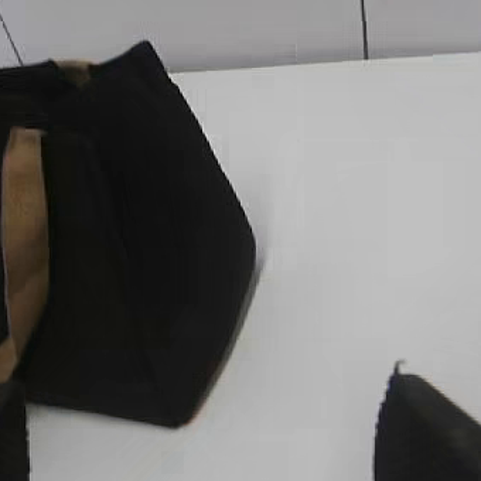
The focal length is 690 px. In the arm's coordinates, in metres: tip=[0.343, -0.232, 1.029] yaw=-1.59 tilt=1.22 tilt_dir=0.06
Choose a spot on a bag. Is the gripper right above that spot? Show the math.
Bag: at (38, 217)
Where the gripper would land: below the picture
Error right in the picture ~ -0.105 m
Error up in the picture ~ 0.213 m
Picture right, in the arm's axes = (cos(yaw), sin(yaw)) = (cos(-1.59), sin(-1.59)) = (-0.019, -1.000)
Picture up, in the arm's axes = (-sin(yaw), cos(yaw)) = (1.000, -0.019)
Move = error right * picture right + error up * picture up = -0.105 * (-0.019, -1.000) + 0.213 * (1.000, -0.019) = (0.215, 0.101) m
Goal = tip + move = (0.343, -0.232) + (0.215, 0.101) = (0.558, -0.131) m
Distance to move = sqrt(0.215**2 + 0.101**2) = 0.238 m
Lined up (within 0.02 m)? 0.238 >= 0.02, so no
